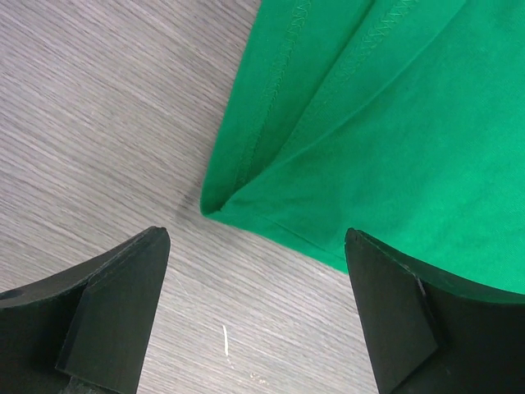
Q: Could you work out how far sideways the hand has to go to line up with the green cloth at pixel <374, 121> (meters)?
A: Should be 0.053 meters right.
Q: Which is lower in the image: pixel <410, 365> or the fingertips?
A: Pixel <410, 365> is lower in the image.
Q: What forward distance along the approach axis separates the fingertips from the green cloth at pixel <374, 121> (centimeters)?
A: Estimated 3.7 centimeters.
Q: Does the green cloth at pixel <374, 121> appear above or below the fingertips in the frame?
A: In the frame, the green cloth at pixel <374, 121> is above the fingertips.
